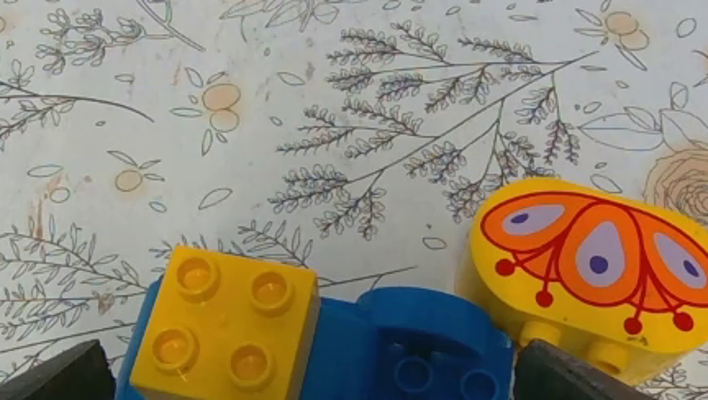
more remote of the point at x=287, y=176 and the point at x=310, y=320	point at x=287, y=176
the point at x=66, y=222 depth from viewpoint (cm)	22
the point at x=410, y=299 distance from the point at x=351, y=202 (cm)	6
farthest of the point at x=697, y=322 and the point at x=664, y=163	point at x=664, y=163
